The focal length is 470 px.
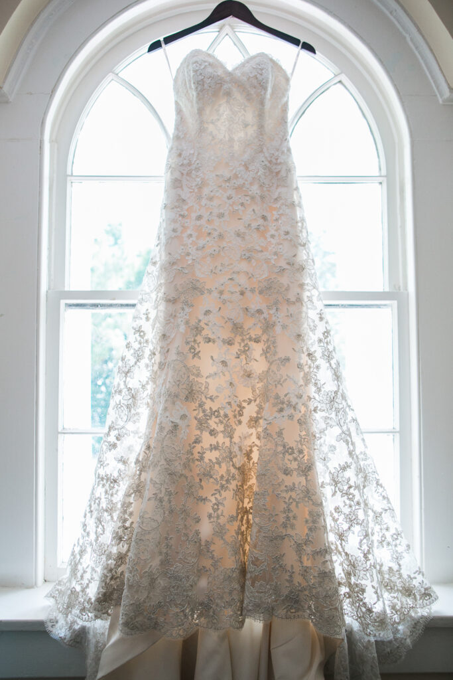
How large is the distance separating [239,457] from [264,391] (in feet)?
0.56

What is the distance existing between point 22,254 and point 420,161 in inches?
51.8

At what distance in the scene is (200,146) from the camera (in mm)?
1283

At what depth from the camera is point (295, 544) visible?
105cm

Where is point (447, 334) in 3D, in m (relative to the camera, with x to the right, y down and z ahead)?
(0.70, -0.02, 1.50)

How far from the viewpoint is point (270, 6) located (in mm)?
1634

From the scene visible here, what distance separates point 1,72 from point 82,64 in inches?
10.7

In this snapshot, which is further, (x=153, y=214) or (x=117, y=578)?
(x=153, y=214)

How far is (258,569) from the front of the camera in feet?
3.36

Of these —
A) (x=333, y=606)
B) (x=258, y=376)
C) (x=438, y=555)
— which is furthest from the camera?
(x=438, y=555)

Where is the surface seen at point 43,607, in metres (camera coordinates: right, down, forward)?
(-0.52, 0.75, 1.34)

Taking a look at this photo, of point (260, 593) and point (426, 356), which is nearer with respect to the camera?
point (260, 593)

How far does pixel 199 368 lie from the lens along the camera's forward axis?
3.76 feet

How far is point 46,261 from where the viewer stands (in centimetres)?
157

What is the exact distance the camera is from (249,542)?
1130 millimetres

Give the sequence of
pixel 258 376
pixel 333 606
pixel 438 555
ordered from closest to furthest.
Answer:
pixel 333 606 → pixel 258 376 → pixel 438 555

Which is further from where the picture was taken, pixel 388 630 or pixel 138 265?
pixel 138 265

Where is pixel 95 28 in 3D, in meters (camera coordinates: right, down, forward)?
(-0.43, -1.02, 1.56)

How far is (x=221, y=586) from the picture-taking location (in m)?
1.03

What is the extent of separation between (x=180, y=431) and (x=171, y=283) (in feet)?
1.22

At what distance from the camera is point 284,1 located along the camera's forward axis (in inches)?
63.3

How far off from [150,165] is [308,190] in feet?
1.84

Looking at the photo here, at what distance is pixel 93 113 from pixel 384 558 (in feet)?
5.48
